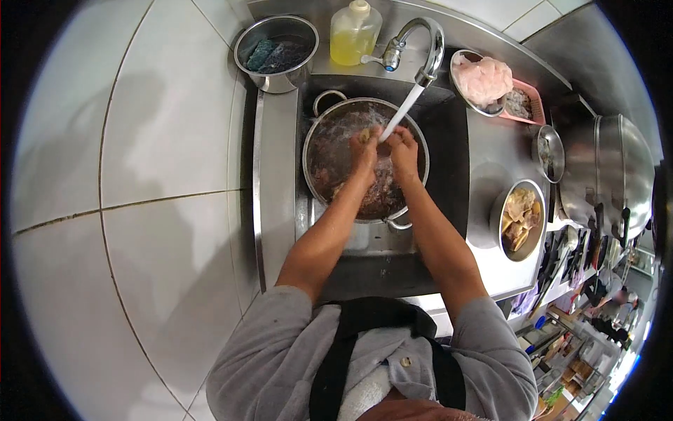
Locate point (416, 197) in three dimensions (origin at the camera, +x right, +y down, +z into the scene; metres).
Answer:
(0.139, -0.028, 0.384)

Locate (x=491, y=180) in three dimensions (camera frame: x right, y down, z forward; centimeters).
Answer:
(39.1, -8.5, 45.4)

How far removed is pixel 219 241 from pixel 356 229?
0.486 metres

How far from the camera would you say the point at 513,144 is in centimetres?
44.7

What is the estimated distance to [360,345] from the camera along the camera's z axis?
21.3cm

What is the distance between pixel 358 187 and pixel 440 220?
0.170m

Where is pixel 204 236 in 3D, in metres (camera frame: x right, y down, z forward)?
(-0.226, 0.039, 0.305)

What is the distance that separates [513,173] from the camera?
18.08 inches

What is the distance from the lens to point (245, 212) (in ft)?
1.600

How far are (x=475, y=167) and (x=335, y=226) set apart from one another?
372mm

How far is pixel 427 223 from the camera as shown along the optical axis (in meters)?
0.358

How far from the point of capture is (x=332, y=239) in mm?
391

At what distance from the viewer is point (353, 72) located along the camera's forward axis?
434 millimetres

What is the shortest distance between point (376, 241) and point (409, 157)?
43.6 centimetres

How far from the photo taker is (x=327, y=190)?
1.985 feet

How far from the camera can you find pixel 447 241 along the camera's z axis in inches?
13.02
